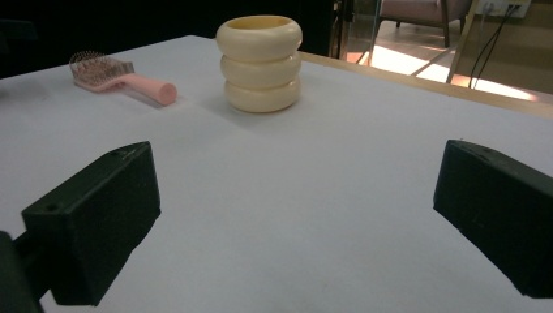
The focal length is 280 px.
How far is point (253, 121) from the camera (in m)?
0.34
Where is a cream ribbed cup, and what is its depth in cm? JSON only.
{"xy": [258, 39], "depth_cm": 30.5}
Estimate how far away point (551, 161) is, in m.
0.26
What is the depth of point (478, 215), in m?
0.08
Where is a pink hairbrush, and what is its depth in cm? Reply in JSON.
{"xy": [101, 72], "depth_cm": 44.2}
